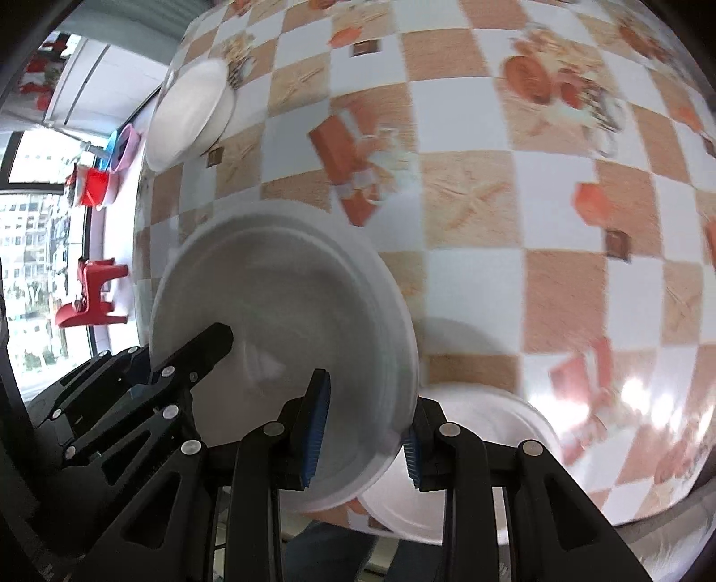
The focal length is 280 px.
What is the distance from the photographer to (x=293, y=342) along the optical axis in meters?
0.155

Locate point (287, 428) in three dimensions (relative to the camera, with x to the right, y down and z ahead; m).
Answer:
(-0.023, 0.037, 0.078)

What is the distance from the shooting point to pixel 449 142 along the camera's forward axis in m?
0.157

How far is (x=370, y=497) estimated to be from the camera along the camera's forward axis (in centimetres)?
16.5

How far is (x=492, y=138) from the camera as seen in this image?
0.147 metres

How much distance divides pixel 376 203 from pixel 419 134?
0.060 m

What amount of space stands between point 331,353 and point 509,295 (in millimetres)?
114

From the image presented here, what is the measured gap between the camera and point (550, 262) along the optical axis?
0.477ft

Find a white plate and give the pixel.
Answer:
(492,417)

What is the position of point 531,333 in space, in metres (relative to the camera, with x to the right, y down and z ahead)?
(0.107, 0.017, 0.154)

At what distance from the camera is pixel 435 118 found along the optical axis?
6.20 inches

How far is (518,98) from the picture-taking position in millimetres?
134

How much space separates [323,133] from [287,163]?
3.9 cm

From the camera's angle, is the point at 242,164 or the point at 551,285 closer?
the point at 551,285

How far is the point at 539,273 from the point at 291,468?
168 mm

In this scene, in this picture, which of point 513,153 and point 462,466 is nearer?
point 462,466

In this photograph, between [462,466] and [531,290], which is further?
[531,290]

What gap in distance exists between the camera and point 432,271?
173 millimetres
